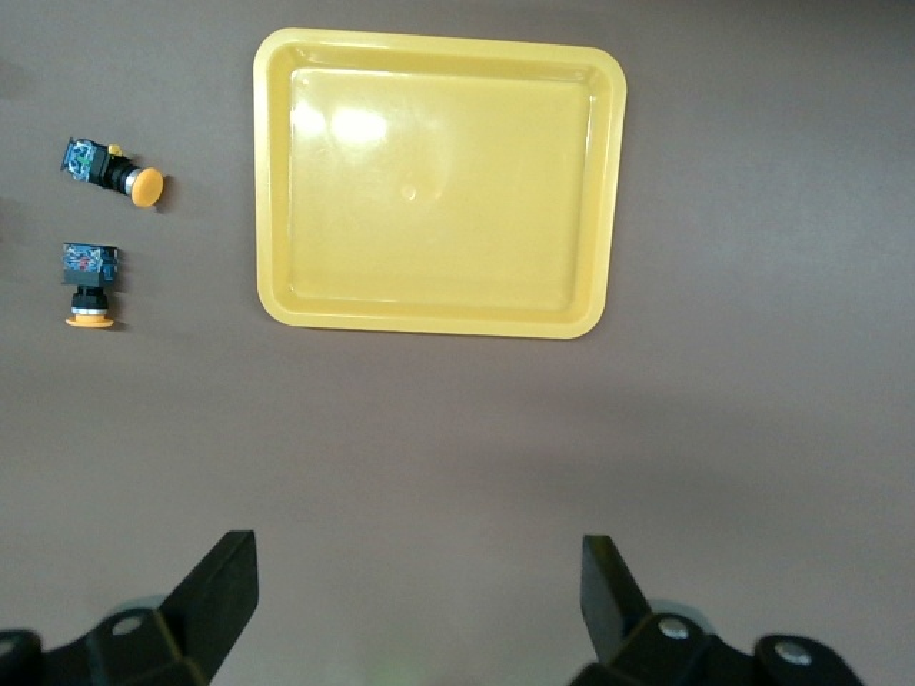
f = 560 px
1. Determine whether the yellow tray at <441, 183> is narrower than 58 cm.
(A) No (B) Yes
B
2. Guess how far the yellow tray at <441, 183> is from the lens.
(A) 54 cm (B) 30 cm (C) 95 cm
A
